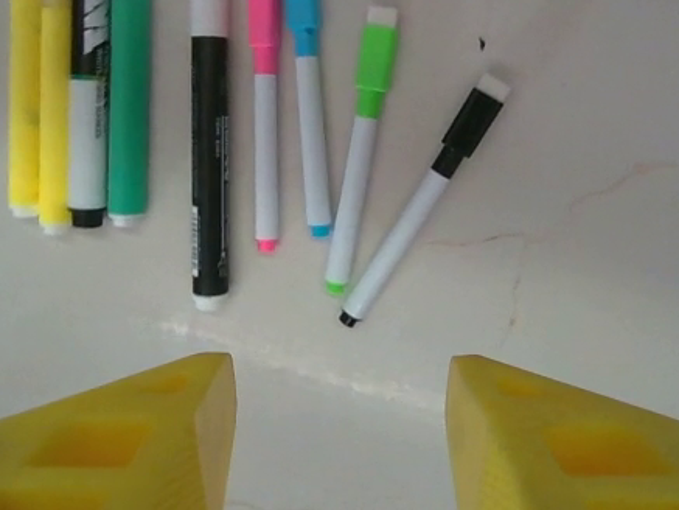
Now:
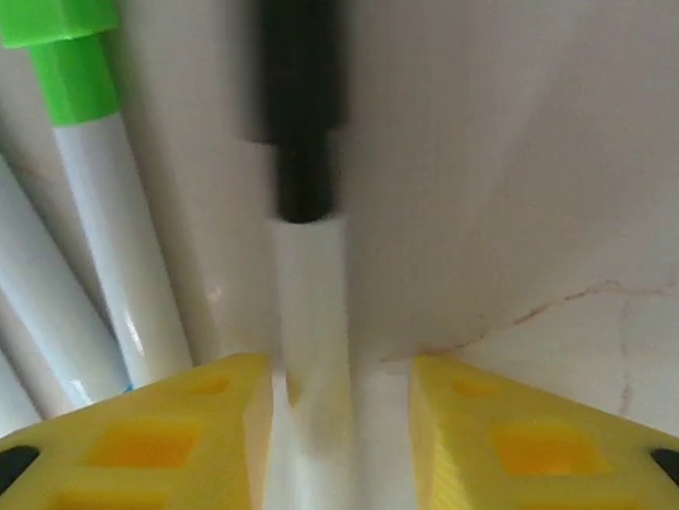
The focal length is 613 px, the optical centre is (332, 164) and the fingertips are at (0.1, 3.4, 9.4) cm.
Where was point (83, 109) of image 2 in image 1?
[369, 113]
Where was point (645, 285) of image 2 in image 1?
[534, 238]
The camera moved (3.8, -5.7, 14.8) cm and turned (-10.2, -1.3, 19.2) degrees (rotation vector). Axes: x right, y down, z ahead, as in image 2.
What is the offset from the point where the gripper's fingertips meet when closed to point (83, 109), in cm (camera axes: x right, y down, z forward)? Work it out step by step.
Match in image 1: (369, 113)
Lens distortion: small
Without the rotation = (369, 113) rotated by (10.2, 1.3, -19.2) degrees = (346, -10)
Parallax in x = 346 - 83 = 263 px
Pixels from centre = 346 - 332 = 14 px
Depth = (focal length * move right - pixels from centre * move ahead) / parallax = (613 * 3.8 - 14 * 14.8) / 263 = (2329.4 - 207.2) / 263 = 2122.2 / 263 = 8.1 cm
Right of the camera = (x - centre x) * depth / focal length = (83 - 332) * 8.1 / 613 = -3.3 cm
Down from the camera = (y - centre y) * depth / focal length = (109 - 164) * 8.1 / 613 = -0.7 cm
From the fingertips = (right, down, depth) - fingertips = (-3.3, -0.7, 8.1) - (0.1, 3.4, 9.4) = (-3.4, -4.1, -1.3) cm
Is that point where the fingertips would close? no
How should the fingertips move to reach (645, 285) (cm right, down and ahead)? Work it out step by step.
Match in image 1: (534, 238)
Lens distortion: small
Without the rotation = (534, 238) rotated by (10.2, 1.3, -19.2) degrees = (545, 57)
Parallax in y = 57 - 285 = -228 px
Pixels from centre = 57 - 164 = -107 px
Depth = (focal length * move down - pixels from centre * move ahead) / parallax = (613 * (-5.7) - (-107) * 14.8) / (-228) = (-3494.1 - (-1583.6)) / (-228) = -1910.5 / (-228) = 8.4 cm
Right of the camera = (x - centre x) * depth / focal length = (645 - 332) * 8.4 / 613 = 4.3 cm
Down from the camera = (y - centre y) * depth / focal length = (285 - 164) * 8.4 / 613 = 1.7 cm
From the fingertips = (right, down, depth) - fingertips = (4.3, 1.7, 8.4) - (0.1, 3.4, 9.4) = (4.2, -1.7, -1.0) cm
Is that point where the fingertips would close? no
